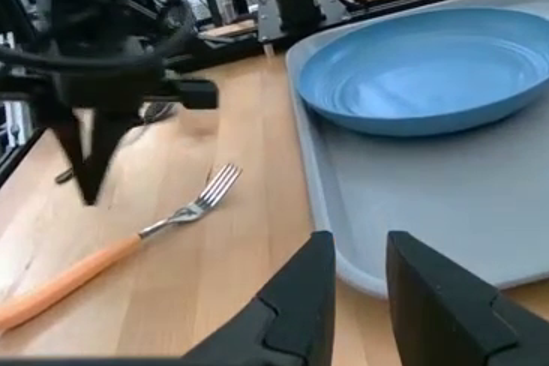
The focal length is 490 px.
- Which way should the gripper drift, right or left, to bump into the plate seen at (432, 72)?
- right
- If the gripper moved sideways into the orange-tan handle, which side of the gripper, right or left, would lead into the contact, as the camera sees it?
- left
